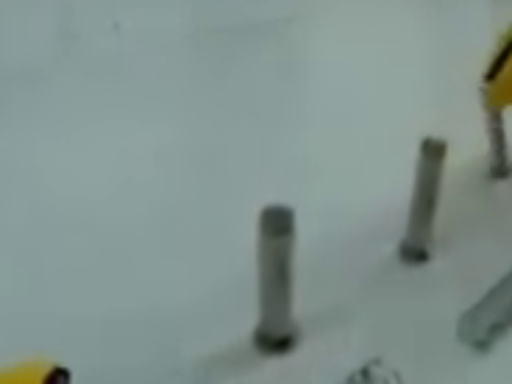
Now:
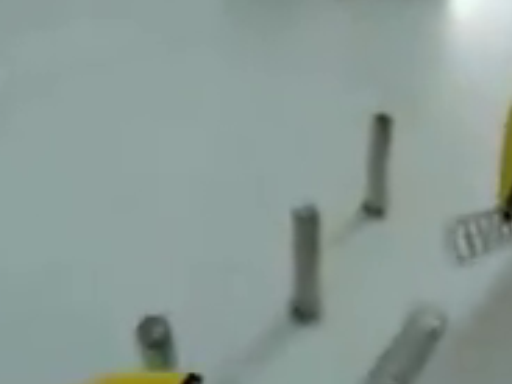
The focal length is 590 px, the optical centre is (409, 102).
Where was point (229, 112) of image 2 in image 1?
[355, 78]
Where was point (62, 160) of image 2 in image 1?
[187, 96]
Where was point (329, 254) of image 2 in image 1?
[444, 208]
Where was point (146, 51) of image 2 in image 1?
[275, 19]
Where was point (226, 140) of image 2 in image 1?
[351, 100]
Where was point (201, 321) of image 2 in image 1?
[311, 245]
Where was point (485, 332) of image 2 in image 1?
out of view
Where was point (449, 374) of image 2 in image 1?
out of view
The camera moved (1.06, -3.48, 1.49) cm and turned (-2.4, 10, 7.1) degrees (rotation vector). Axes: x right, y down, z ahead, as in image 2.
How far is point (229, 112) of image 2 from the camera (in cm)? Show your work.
In image 1: (355, 78)
Lens distortion: too large to triangulate
Depth ~ 42.9 cm
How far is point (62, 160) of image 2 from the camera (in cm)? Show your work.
In image 1: (187, 96)
Lens distortion: too large to triangulate
Depth ~ 34.4 cm
